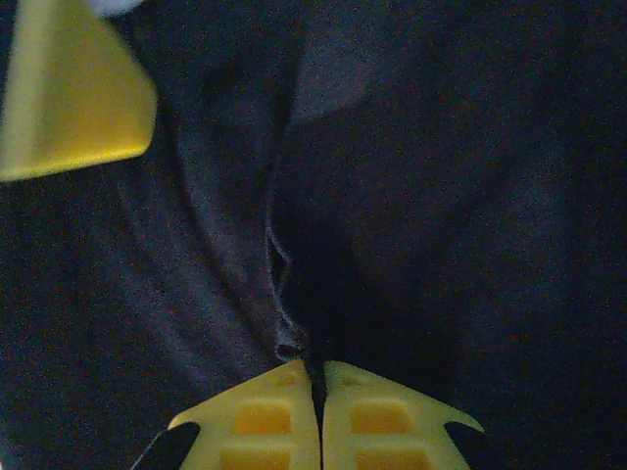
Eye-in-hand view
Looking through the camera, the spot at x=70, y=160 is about 3 inches away.
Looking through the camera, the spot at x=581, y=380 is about 4 inches away.
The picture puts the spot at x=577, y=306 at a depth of 4 inches.
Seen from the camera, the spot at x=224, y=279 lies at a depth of 5 inches.
